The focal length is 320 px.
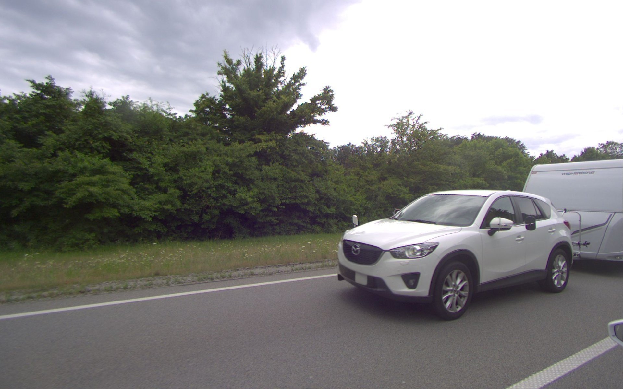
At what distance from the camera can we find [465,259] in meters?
4.59

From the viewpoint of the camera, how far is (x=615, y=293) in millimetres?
5170

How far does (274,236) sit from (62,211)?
8.37 m

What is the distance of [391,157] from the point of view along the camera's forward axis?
24.8 metres

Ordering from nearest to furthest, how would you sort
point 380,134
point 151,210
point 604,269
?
1. point 604,269
2. point 151,210
3. point 380,134

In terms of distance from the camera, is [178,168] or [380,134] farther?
[380,134]

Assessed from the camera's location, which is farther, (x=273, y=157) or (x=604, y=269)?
(x=273, y=157)

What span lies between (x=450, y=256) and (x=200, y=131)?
1775 cm

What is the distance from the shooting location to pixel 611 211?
25.1ft

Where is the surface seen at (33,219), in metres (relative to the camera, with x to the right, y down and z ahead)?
(-10.41, 0.82, 11.87)

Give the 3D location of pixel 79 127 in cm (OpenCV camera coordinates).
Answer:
(-992, -283, 1352)

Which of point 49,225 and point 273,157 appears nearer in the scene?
point 49,225

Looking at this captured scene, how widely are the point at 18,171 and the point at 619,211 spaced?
1794 cm

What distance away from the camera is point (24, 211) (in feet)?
39.0

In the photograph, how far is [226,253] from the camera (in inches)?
399

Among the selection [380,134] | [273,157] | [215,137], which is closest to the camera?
[273,157]

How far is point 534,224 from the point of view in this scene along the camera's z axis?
5.13m

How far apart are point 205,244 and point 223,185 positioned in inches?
127

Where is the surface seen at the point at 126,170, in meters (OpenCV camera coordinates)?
(-8.19, -1.10, 13.98)

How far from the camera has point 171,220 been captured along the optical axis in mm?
14441

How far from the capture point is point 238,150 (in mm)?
15615

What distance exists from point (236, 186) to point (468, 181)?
20.5 m

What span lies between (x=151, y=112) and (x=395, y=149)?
745 inches
